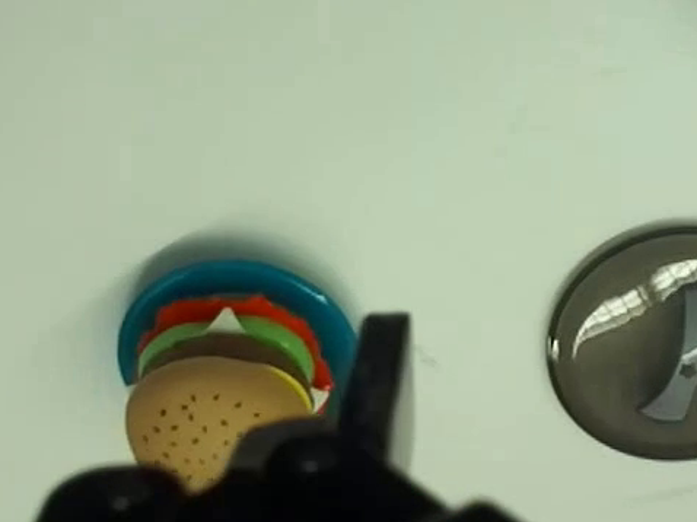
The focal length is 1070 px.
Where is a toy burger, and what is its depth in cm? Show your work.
Pixel: (238, 341)
Opposite edges: (125, 416), (329, 299)
Span in the image = sqrt((329 - 125)^2 + (416 - 299)^2) = 235 px
True span: about 8.9 cm
Distance from the camera = focal length * true span / span in the image = 1070 * 8.9 / 235 = 40.5 cm
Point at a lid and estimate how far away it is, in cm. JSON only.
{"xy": [686, 334], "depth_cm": 43.9}
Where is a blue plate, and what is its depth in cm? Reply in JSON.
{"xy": [225, 276], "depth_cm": 42.4}
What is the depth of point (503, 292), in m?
0.446
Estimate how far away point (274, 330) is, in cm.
42.0
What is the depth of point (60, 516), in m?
0.105
